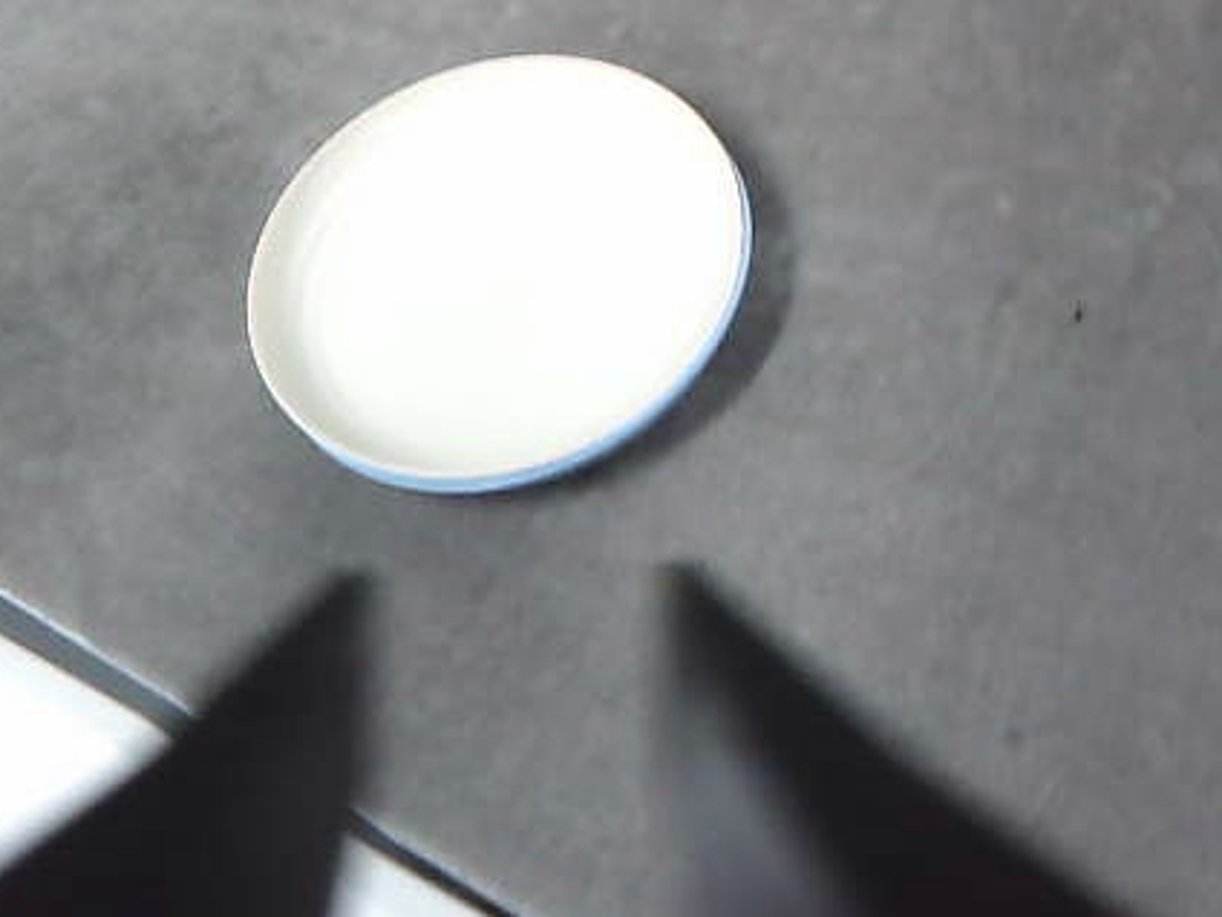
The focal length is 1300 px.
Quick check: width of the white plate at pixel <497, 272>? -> Looks like 20.1 centimeters.
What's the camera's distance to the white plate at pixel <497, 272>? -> Close to 53.3 centimeters.
